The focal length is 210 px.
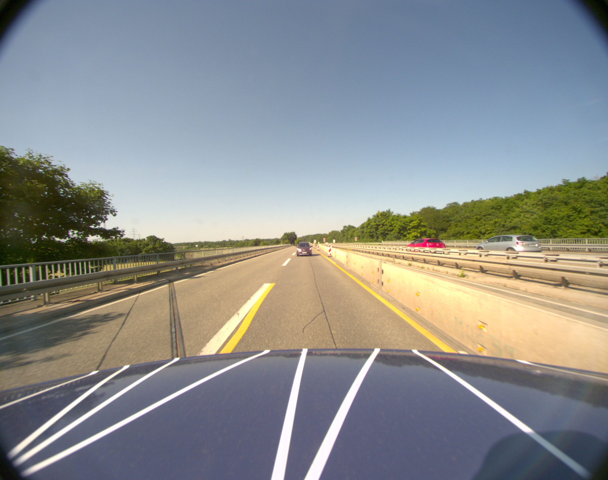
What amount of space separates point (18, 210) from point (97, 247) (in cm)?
414

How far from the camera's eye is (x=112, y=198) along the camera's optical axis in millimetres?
10696

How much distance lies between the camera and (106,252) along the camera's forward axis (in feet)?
36.1

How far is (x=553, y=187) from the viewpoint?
41181 millimetres

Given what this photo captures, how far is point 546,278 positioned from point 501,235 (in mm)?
42739

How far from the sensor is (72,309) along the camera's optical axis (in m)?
5.36

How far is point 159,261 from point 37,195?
461cm

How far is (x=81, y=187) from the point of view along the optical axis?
9.87 meters

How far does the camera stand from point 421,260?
12107 millimetres

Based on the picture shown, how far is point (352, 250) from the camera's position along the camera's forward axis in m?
31.0

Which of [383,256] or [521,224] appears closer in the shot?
[383,256]

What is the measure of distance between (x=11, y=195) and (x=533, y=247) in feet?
82.0

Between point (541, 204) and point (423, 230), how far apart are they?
19817 mm

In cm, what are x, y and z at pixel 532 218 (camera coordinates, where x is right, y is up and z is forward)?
(3759, 398, 3527)

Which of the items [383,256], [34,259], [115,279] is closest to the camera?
[115,279]

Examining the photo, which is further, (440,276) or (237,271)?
(237,271)

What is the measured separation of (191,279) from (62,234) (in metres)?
4.88

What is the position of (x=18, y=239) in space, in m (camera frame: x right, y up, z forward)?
(-9.50, 0.10, 7.08)

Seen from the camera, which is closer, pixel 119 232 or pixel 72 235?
pixel 72 235

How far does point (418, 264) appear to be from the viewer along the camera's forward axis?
43.5 feet

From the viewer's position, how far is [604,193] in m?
31.5

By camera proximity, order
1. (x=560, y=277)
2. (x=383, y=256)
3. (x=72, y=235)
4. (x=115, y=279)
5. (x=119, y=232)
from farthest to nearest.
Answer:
(x=383, y=256), (x=119, y=232), (x=72, y=235), (x=115, y=279), (x=560, y=277)

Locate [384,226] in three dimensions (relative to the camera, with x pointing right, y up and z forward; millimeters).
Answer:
(25965, 5221, 70085)
